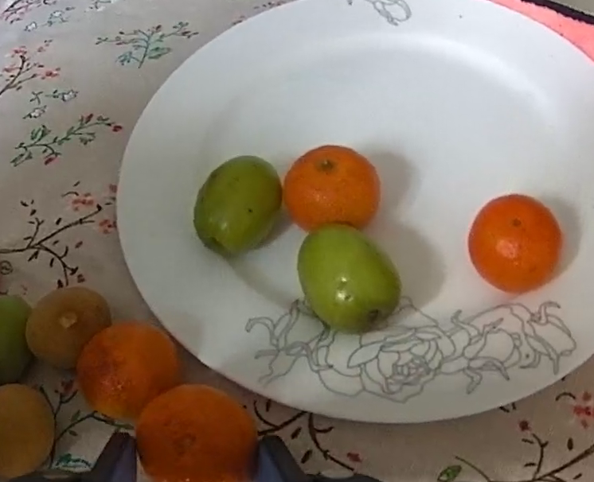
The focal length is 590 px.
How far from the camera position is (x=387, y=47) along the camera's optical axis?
0.254 metres

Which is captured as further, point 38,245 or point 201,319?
point 38,245

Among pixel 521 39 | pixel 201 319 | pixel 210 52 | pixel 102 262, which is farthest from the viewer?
pixel 210 52

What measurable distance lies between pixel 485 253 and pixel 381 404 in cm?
5.5

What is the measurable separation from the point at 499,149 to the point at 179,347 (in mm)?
139

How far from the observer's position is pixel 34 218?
22.8 cm

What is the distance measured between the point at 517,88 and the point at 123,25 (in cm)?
22.1

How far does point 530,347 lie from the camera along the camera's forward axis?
0.532 feet

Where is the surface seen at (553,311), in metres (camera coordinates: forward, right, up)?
(0.168, 0.079, -0.019)

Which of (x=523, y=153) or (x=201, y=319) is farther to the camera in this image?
(x=523, y=153)

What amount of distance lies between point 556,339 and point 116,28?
0.284 m

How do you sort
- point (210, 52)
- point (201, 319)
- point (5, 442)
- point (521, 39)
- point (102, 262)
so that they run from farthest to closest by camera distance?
point (210, 52)
point (521, 39)
point (102, 262)
point (201, 319)
point (5, 442)

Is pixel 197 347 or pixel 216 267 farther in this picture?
pixel 216 267

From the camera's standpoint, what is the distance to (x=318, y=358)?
0.172 metres

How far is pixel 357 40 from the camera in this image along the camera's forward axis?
0.257 metres

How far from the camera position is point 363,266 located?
168 mm

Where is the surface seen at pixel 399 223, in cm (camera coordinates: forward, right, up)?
(20.5, 3.6, 0.6)

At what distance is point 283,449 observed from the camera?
12.0cm

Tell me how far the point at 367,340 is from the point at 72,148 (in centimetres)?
16.5

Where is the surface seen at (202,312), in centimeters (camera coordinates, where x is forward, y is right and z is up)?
(18.5, -3.0, -2.3)

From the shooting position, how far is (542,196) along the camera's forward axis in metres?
0.200

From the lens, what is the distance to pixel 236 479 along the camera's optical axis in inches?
5.21

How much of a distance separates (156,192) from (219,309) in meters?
0.058
